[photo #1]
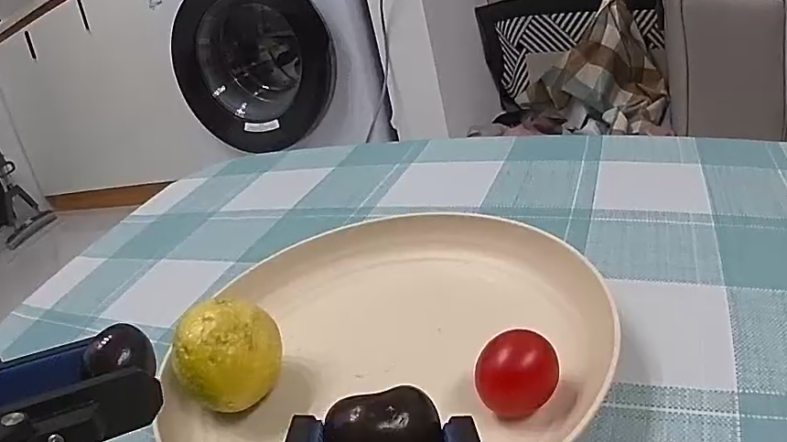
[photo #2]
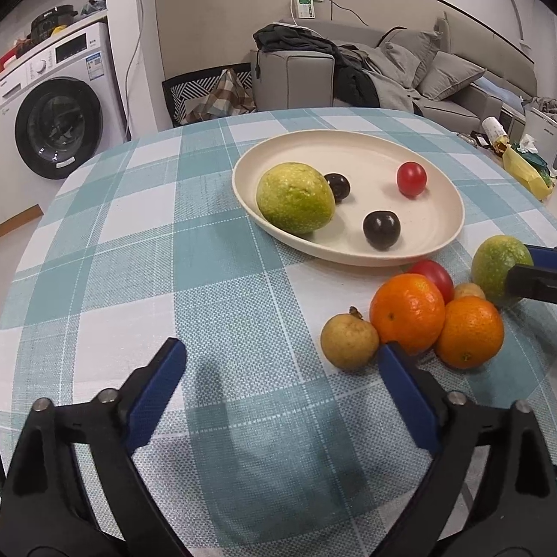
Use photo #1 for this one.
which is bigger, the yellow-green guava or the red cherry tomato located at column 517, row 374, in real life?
yellow-green guava
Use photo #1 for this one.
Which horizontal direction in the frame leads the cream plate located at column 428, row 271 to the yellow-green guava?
left
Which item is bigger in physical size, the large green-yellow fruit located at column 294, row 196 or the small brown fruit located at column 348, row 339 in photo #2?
large green-yellow fruit
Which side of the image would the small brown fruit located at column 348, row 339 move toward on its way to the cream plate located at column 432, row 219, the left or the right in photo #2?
right
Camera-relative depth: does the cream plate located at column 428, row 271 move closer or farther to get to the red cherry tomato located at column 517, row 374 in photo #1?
closer
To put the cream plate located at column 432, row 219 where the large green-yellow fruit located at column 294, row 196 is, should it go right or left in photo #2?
left
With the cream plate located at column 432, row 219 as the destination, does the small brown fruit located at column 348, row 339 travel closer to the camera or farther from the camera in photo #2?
farther
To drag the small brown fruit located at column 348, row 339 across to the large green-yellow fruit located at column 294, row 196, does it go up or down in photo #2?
up
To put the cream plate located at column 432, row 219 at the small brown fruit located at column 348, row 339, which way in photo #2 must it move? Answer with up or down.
down
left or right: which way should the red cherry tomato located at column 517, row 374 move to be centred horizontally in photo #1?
left
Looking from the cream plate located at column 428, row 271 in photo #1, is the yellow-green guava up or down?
down
